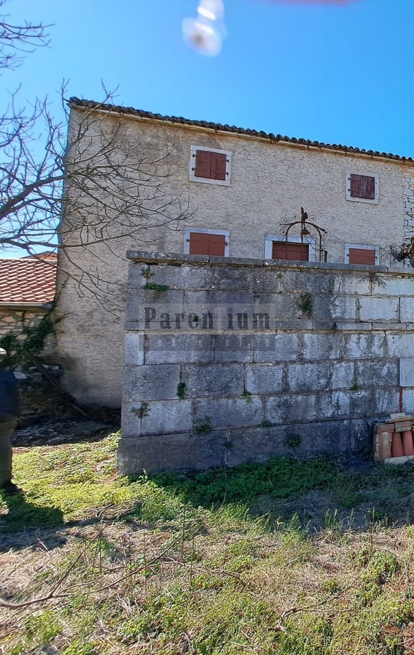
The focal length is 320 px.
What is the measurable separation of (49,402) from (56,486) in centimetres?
356

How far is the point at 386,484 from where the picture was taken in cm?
310

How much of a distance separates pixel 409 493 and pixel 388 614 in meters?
1.53

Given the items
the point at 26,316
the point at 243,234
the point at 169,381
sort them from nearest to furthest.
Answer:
the point at 169,381 → the point at 26,316 → the point at 243,234

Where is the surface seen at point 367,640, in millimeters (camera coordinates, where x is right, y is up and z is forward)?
(788, -1534, 1545)

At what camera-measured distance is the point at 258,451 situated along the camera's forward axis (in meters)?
3.47

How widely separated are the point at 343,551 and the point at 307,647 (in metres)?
0.81

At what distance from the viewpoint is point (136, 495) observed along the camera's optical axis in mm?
2803

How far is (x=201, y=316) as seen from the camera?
3432 mm

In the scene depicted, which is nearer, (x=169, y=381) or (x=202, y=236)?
(x=169, y=381)

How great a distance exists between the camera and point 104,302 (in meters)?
6.86

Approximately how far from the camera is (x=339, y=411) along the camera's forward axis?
372 cm

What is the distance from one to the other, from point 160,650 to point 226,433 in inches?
79.7

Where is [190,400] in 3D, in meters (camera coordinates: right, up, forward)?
(-0.17, -0.78, 3.35)

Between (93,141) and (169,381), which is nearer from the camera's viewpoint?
(169,381)

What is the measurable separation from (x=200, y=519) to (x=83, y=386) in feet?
16.3

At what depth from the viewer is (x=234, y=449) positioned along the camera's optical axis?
3.41 meters

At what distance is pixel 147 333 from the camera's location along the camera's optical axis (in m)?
3.29

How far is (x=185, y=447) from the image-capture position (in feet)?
10.8

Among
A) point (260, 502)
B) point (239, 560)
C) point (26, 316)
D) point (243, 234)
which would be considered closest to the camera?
point (239, 560)

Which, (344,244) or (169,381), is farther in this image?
(344,244)

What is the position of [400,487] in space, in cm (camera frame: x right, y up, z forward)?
(186, -154, 303)

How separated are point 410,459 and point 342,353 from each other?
56.4 inches
